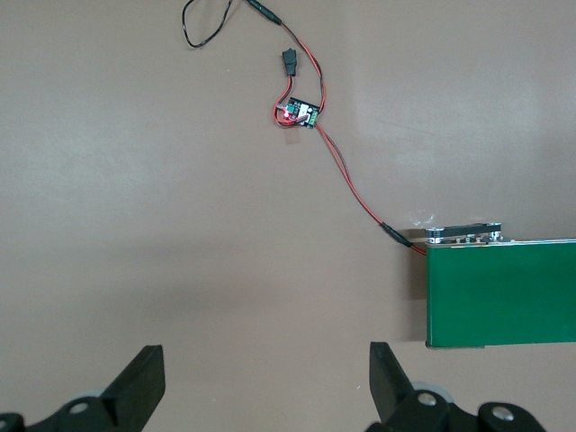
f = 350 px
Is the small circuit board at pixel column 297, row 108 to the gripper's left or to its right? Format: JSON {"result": "right"}
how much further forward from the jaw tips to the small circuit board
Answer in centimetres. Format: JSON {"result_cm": 39.2}
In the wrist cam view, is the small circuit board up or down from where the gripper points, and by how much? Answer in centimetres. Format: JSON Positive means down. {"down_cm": -20.1}
